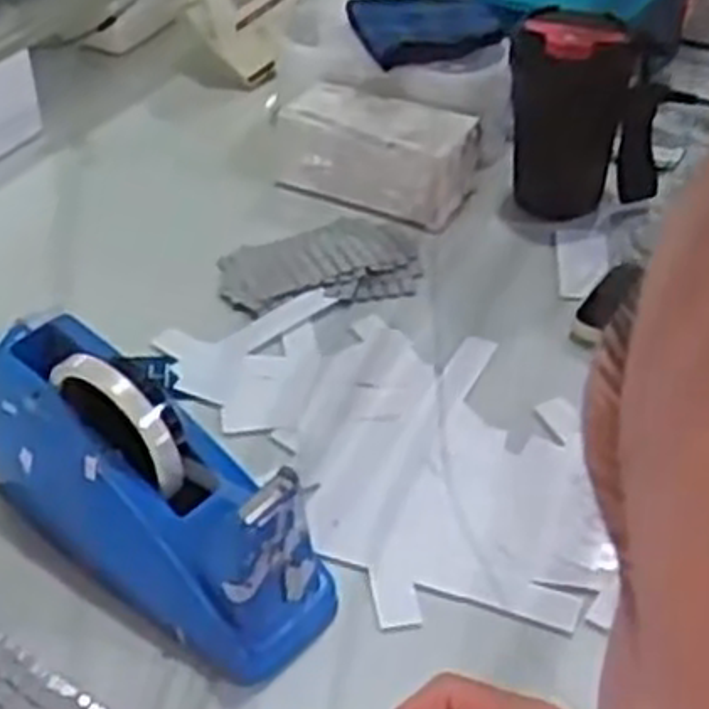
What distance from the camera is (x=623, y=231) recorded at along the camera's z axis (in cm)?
88.1

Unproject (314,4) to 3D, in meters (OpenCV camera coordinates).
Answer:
(-0.036, -0.312, 1.038)

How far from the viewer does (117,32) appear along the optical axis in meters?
1.12

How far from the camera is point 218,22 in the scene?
40.31 inches

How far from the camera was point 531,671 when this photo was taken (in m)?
0.62

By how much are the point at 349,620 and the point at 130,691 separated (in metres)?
0.12

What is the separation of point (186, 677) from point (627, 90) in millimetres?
526

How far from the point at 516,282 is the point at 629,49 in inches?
7.11

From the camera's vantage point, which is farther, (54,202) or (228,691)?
(54,202)

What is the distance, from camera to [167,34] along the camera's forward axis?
1.13m

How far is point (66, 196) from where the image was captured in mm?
916

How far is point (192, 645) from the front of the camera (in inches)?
23.85

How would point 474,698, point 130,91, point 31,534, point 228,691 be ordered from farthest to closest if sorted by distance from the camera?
point 130,91 → point 31,534 → point 228,691 → point 474,698

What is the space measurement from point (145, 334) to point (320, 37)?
29.0 cm

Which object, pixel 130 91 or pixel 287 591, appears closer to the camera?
pixel 287 591

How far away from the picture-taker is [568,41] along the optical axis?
0.81 m

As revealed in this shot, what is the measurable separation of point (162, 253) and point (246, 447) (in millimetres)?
283

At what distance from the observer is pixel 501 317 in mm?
808

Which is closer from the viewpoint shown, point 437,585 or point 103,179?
point 437,585

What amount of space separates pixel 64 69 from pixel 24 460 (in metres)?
0.58

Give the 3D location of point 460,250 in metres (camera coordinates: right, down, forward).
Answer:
(0.077, -0.077, 0.869)

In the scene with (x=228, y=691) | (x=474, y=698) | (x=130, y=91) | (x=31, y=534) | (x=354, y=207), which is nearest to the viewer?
(x=474, y=698)

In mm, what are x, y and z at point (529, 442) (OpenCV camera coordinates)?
(105, 52, 723)
